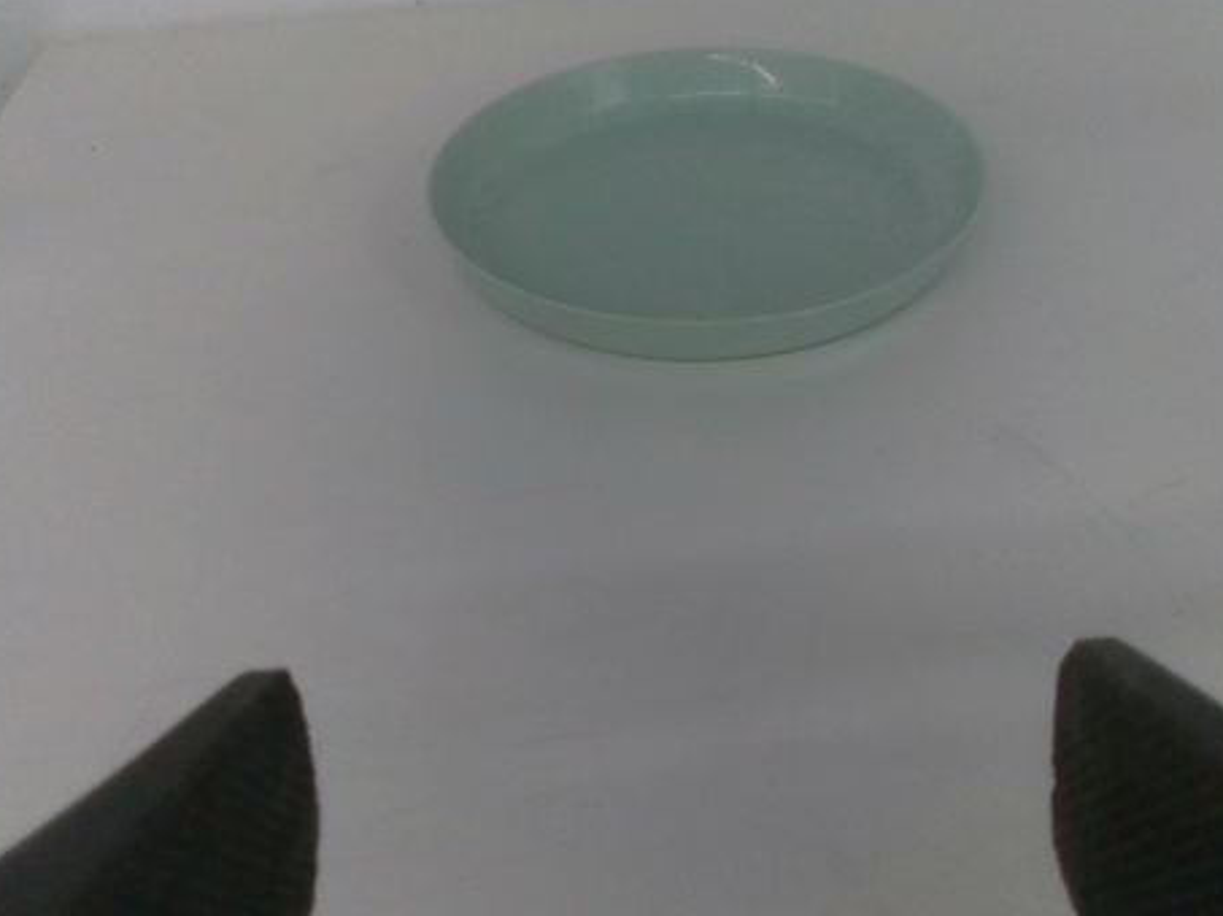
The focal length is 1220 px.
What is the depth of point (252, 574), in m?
0.30
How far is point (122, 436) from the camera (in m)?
0.35
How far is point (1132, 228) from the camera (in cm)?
40.7
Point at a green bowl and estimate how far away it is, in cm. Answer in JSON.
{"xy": [708, 193], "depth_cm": 43.5}
